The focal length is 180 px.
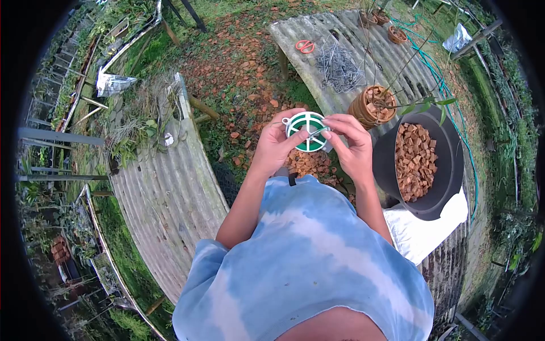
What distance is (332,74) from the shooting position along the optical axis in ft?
2.506

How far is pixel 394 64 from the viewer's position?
2.514 feet

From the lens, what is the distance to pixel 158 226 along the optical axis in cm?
86.9

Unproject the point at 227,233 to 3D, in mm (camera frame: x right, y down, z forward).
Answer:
(-130, 138, 382)

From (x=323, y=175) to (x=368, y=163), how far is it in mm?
1117

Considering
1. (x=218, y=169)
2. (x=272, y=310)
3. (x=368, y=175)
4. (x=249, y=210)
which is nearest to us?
(x=272, y=310)

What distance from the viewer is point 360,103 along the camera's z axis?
0.568m

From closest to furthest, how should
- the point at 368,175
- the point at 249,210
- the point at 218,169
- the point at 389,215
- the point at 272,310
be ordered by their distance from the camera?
the point at 272,310 < the point at 368,175 < the point at 249,210 < the point at 389,215 < the point at 218,169

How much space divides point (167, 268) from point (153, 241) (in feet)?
0.663

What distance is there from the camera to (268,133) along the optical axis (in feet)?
1.081

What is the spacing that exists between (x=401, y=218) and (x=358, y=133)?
668 mm

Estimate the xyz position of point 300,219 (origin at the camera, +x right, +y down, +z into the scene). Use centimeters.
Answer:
(3.0, 7.8, 29.5)

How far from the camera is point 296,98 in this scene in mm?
1387

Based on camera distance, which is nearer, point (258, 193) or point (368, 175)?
point (368, 175)

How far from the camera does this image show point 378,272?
197mm

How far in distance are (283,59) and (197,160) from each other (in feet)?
3.156

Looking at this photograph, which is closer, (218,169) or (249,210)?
(249,210)

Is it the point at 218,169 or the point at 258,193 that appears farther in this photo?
the point at 218,169

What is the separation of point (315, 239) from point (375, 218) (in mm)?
186

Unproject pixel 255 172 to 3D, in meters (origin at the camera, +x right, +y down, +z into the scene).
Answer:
(-0.055, -0.004, 0.348)

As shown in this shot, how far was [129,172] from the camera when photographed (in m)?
0.874

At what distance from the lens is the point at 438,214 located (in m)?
0.502

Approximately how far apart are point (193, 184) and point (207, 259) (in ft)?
2.278
